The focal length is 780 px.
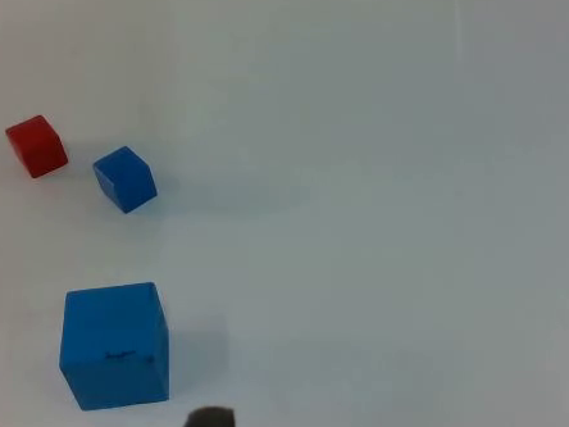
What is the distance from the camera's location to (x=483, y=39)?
65.4cm

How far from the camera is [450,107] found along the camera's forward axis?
59.8cm

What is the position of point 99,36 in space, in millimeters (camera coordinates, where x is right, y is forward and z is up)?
(-160, 684, 153)

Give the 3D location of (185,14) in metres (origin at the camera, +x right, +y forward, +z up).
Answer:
(-0.088, 0.701, 0.176)

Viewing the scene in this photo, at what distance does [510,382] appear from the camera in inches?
17.12

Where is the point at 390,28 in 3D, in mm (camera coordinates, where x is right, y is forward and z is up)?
(89, 672, 156)

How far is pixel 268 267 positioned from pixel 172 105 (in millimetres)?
184

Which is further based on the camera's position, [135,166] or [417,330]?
[135,166]

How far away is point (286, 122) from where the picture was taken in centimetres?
59.6

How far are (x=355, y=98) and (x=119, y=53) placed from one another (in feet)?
0.679

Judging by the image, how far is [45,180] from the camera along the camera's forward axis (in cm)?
56.5

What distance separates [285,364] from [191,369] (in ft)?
0.179

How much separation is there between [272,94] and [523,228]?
222mm

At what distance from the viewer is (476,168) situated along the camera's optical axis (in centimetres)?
55.2

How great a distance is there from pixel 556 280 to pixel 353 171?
0.156 meters

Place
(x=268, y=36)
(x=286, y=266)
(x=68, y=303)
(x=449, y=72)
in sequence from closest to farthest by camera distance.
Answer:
(x=68, y=303)
(x=286, y=266)
(x=449, y=72)
(x=268, y=36)

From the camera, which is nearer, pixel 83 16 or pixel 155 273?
pixel 155 273

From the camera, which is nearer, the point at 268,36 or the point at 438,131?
the point at 438,131

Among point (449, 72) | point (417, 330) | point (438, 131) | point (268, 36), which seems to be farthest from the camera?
point (268, 36)

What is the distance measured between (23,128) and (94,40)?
0.152 m

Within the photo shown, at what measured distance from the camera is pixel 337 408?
0.429m

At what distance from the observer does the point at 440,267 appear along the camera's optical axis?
1.618ft

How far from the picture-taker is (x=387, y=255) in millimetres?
502
